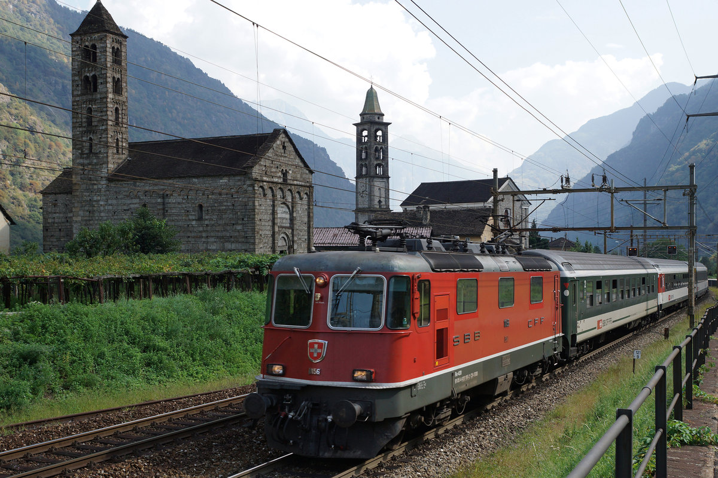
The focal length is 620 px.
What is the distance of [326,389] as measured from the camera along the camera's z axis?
927 centimetres

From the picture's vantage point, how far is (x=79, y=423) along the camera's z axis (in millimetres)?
12023

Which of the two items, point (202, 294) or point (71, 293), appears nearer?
point (71, 293)

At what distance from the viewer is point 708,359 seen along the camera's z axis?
42.4 ft

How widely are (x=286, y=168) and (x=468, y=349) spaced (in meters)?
42.0

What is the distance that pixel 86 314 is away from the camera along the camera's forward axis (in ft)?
61.8

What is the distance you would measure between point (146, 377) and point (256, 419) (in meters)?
8.81

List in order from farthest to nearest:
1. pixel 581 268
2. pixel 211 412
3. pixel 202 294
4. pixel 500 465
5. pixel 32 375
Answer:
pixel 202 294
pixel 581 268
pixel 32 375
pixel 211 412
pixel 500 465

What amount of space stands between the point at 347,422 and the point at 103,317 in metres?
13.0

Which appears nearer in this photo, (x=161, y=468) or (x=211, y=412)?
(x=161, y=468)

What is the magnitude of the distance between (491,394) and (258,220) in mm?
37727

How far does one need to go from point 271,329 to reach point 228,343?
12.0 meters

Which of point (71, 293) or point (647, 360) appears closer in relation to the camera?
point (647, 360)

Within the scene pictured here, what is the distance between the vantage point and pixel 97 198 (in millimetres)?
54719

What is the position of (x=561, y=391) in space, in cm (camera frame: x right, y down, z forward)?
(483, 365, 1473)

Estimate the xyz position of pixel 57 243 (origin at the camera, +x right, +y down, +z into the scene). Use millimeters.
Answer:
(-29178, 434, 59688)

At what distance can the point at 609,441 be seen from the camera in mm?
2992

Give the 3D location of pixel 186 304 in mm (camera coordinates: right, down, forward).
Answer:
(-6364, 2424, 22844)

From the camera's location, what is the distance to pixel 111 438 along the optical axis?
36.1 ft

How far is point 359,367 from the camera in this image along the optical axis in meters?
9.16

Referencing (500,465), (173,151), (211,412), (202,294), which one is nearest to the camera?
(500,465)

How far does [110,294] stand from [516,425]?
1620cm

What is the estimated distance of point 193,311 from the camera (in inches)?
875
